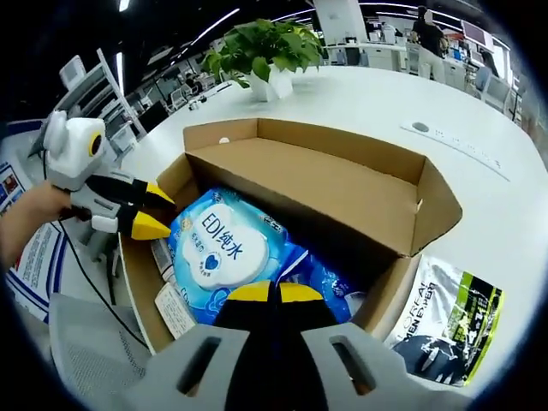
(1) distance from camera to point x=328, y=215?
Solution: Point x=328, y=215 sits about 106 mm away.
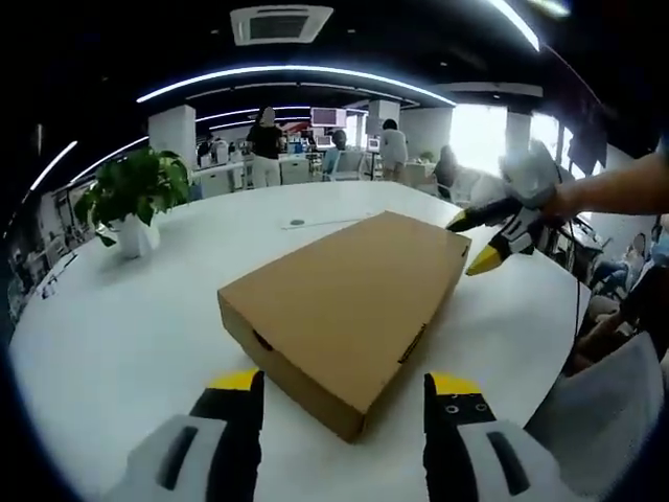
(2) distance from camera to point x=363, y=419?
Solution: Point x=363, y=419 sits about 98 mm away.
